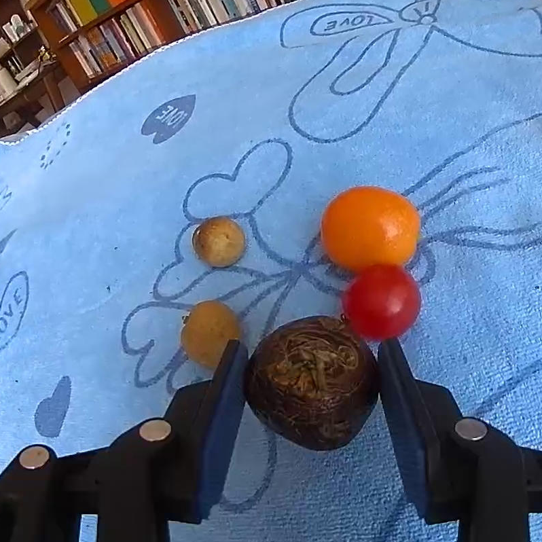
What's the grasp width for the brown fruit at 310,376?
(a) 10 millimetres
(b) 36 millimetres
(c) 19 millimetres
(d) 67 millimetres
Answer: (b) 36 millimetres
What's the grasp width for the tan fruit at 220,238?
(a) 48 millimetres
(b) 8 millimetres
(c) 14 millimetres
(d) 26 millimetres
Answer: (d) 26 millimetres
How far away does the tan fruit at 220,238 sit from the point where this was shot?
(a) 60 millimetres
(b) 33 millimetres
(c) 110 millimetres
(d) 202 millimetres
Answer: (d) 202 millimetres
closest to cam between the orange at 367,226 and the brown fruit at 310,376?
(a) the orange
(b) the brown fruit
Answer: (b) the brown fruit
